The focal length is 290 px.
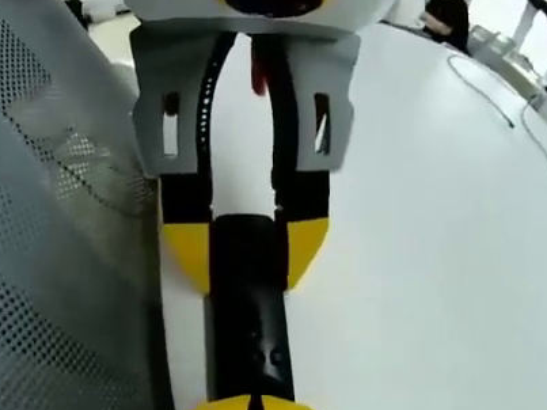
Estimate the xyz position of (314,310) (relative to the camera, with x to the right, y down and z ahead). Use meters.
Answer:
(0.024, 0.060, 0.156)

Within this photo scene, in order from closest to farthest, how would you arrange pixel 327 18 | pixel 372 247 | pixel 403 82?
pixel 327 18 < pixel 372 247 < pixel 403 82

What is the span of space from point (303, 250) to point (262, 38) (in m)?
0.098

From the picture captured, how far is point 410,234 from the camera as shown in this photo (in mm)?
202

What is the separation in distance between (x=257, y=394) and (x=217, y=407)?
36 millimetres

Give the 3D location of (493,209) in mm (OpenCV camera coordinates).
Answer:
(239, -8, 245)

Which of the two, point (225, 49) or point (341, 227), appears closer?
point (225, 49)

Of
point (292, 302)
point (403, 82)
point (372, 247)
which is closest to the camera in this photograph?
point (292, 302)

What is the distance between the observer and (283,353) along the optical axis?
12.5cm

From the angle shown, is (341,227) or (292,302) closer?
(292,302)

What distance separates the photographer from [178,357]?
0.128 meters

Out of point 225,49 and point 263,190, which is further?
point 263,190

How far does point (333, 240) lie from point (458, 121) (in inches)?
12.91

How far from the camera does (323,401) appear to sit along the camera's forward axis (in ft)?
0.406

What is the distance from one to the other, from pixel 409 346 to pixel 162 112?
0.600 feet

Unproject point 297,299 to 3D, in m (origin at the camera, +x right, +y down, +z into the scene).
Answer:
(0.015, 0.054, 0.159)

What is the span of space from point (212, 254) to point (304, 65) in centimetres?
9.4

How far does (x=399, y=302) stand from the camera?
0.166 m

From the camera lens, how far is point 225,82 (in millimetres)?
300

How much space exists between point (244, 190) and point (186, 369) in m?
0.125

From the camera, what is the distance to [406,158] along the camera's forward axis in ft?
0.855

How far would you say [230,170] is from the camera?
0.214 metres

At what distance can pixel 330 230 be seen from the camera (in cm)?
19.2
